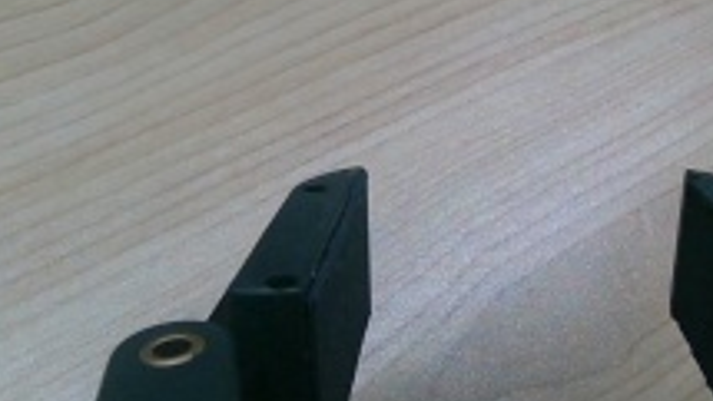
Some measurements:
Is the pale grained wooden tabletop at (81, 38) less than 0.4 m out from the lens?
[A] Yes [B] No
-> A
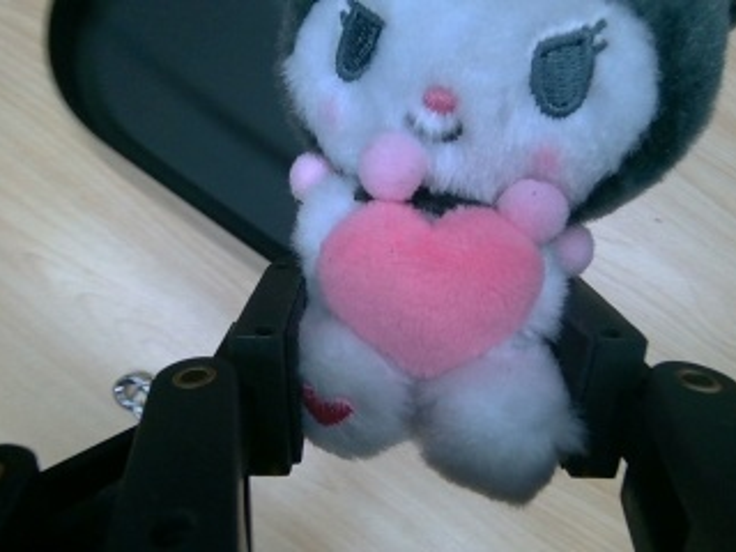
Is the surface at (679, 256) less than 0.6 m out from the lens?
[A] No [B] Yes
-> B
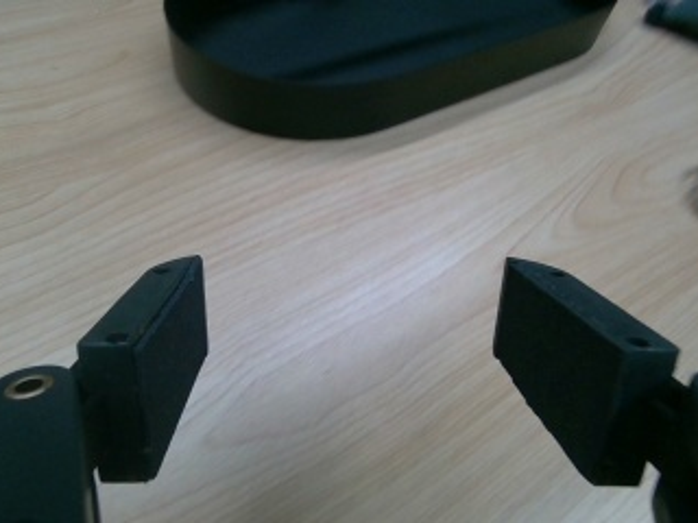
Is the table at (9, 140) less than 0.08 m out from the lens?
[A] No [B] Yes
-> A
